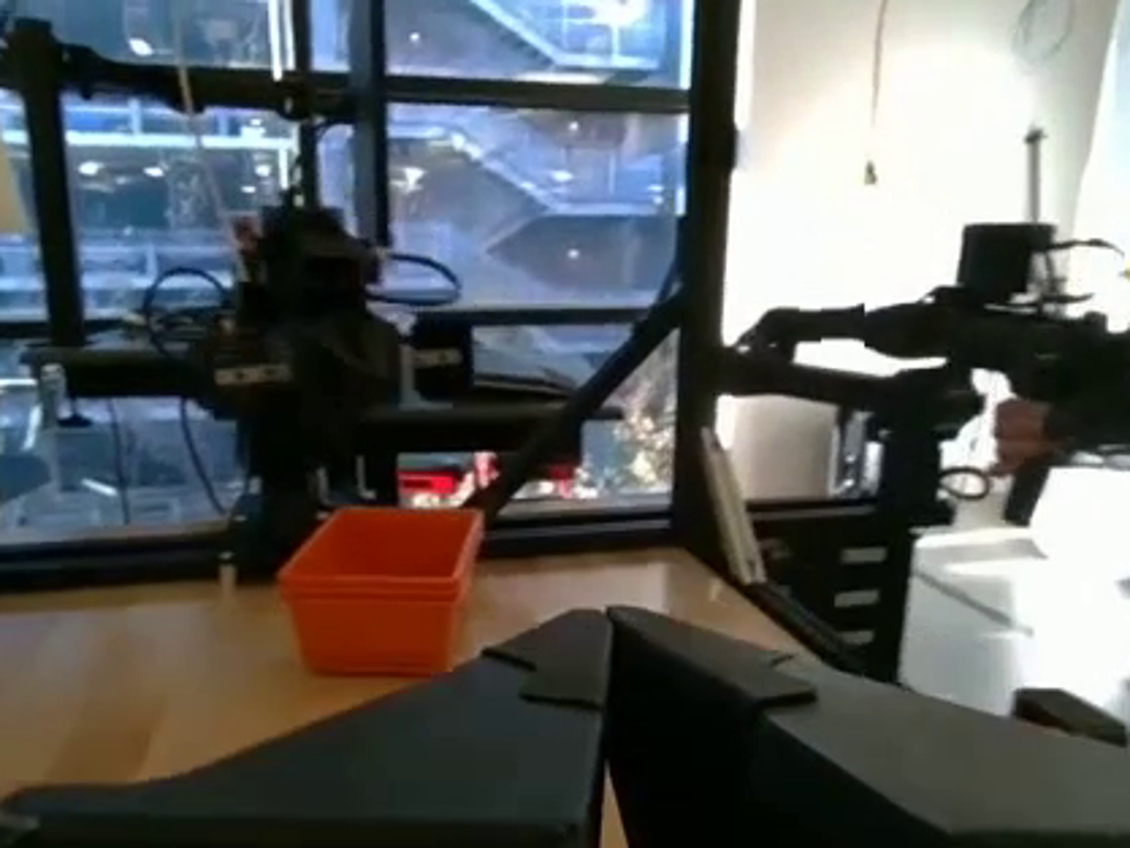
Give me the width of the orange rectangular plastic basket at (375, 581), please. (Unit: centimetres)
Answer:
I'd estimate 12.3 centimetres.
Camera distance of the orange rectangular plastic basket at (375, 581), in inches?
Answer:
22.2 inches.
